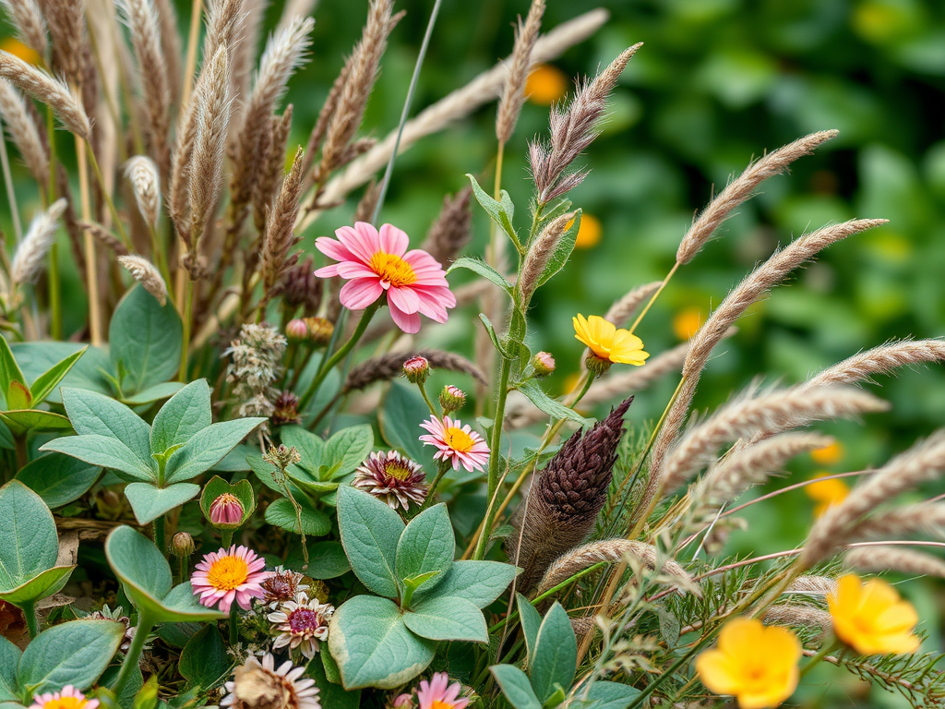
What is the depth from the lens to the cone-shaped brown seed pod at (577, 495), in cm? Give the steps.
Edge pixels: (630, 397), (518, 591)
Physical size across the line of sight ≈ 8.4 cm
Size in the image = √((630 - 518)² + (591 - 397)²) = 224 px
Focal length ≈ 2410 px
Distance from the camera = focal length × physical size / size in the image = 2410 × 8.4 / 224 = 90.4 cm
